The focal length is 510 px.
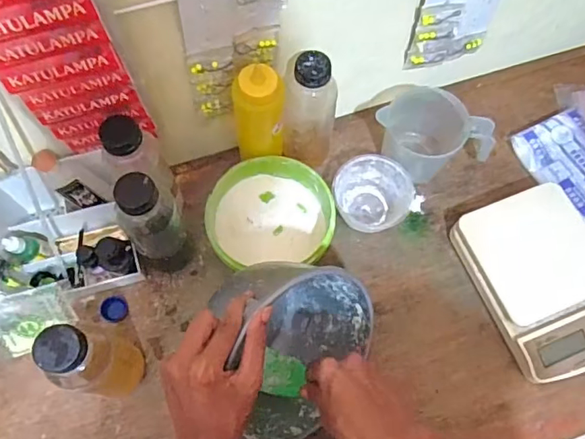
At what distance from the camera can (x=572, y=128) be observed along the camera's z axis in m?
0.695

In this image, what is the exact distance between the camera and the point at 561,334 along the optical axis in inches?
23.51

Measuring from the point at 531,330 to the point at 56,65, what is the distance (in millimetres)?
572

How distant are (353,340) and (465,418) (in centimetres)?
16.4

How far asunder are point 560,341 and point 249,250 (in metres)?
0.388

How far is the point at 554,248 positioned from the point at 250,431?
0.421m

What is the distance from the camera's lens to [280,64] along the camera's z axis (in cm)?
59.8

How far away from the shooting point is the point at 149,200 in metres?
0.492

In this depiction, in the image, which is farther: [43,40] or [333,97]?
[333,97]

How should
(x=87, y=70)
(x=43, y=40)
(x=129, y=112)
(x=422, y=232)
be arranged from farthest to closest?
(x=422, y=232), (x=129, y=112), (x=87, y=70), (x=43, y=40)

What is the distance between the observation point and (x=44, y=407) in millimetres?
588

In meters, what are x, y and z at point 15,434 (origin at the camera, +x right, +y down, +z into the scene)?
(-0.315, 0.245, 0.576)

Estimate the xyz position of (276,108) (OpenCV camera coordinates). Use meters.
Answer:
(-0.018, -0.126, 0.572)

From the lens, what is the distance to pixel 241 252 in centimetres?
64.8

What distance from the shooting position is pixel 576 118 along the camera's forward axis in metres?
0.705

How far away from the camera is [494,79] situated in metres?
0.765

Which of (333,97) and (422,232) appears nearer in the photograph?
(333,97)

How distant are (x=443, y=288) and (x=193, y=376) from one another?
37.8cm

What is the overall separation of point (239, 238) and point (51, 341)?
274 millimetres

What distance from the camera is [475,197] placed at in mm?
693

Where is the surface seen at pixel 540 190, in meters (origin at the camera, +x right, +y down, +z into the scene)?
(0.318, -0.038, 0.648)

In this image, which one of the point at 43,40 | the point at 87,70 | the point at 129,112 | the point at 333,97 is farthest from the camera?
the point at 333,97

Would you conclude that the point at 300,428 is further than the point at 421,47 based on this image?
No
